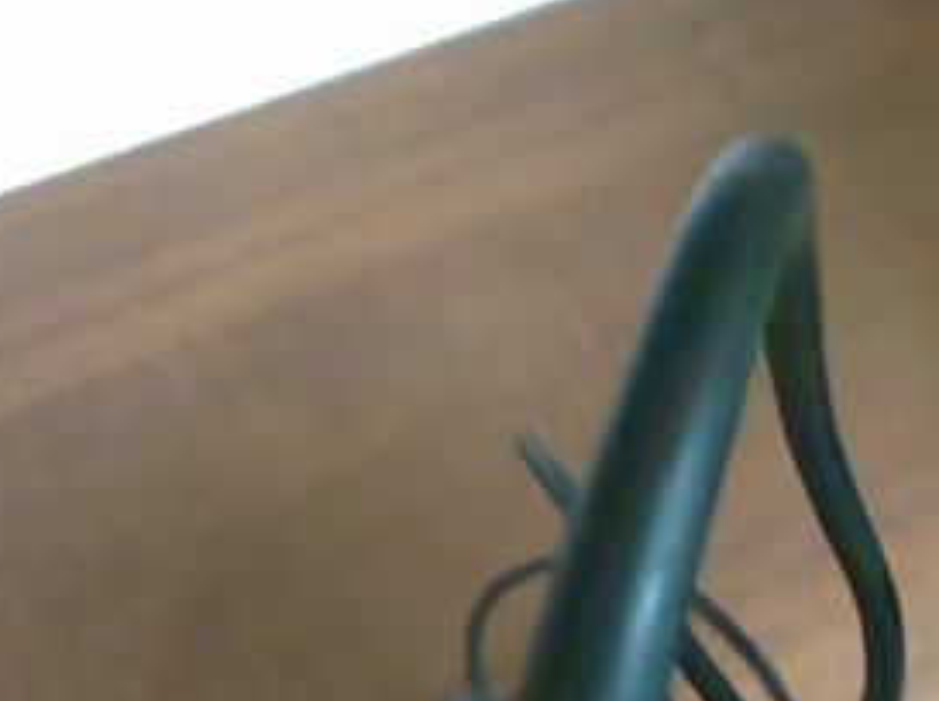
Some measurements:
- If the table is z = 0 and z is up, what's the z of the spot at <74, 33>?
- Its height is 3.1 inches.
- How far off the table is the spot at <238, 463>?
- Its height is 0.0 inches.
